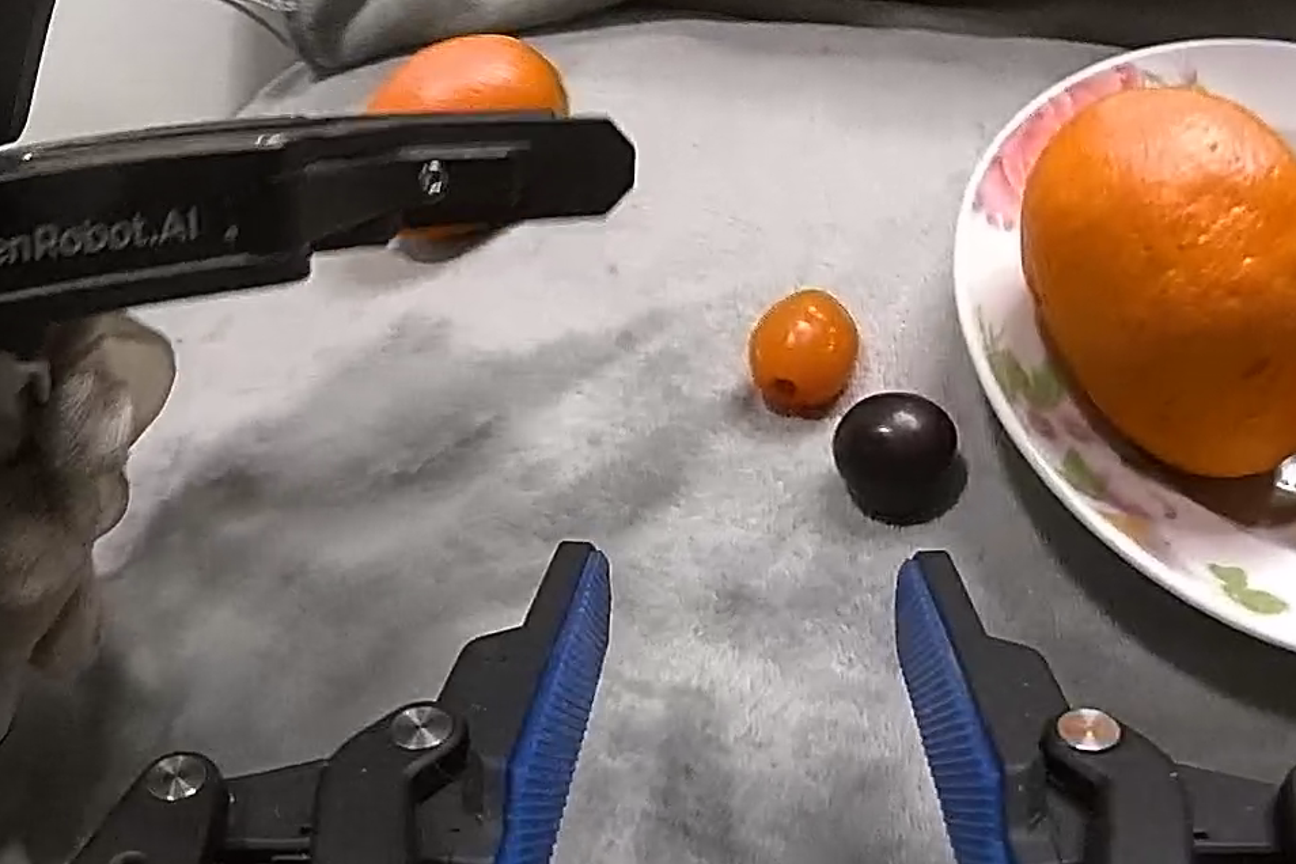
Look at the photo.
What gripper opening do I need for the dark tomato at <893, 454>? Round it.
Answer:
1in
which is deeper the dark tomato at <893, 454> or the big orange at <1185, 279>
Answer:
the dark tomato
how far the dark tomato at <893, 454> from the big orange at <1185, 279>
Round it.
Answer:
3in
